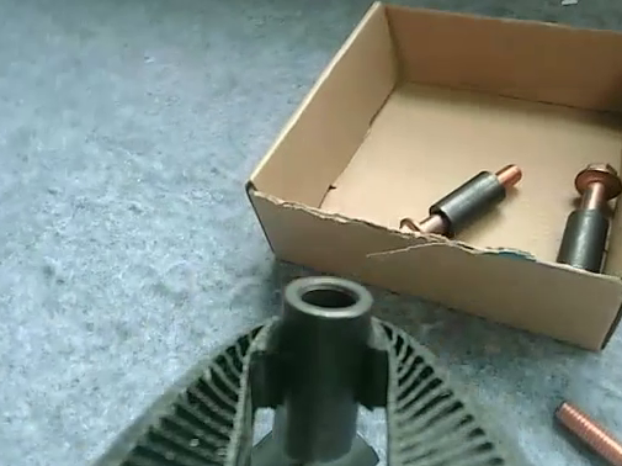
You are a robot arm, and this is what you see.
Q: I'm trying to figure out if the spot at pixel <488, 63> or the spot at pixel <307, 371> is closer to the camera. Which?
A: the spot at pixel <307, 371>
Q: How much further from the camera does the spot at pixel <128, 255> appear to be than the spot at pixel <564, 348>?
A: 7.4 cm
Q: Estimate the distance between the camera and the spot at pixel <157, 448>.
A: 8.6 cm
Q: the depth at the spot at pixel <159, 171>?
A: 33.2 cm
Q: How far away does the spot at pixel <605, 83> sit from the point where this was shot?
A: 28.5 cm
